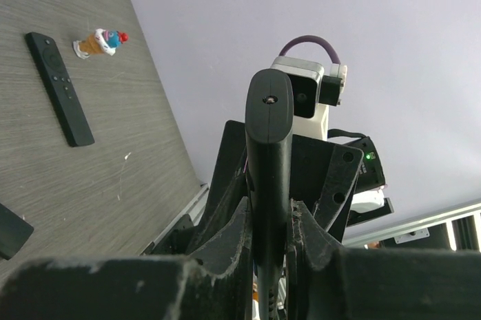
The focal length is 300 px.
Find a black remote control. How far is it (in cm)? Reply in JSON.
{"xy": [43, 49], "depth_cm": 37.8}
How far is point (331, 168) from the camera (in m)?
0.220
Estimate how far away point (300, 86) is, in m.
0.231
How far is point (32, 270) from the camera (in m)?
0.033
